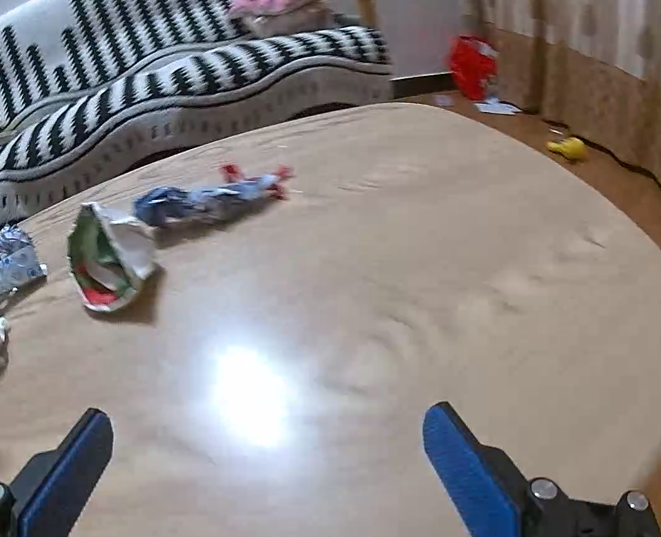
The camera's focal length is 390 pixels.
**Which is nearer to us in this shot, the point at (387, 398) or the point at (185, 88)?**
The point at (387, 398)

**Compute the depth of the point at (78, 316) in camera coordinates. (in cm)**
Around 25.6 cm

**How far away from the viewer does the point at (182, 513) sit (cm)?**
Around 14.7 cm

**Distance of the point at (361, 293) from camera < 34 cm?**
Yes

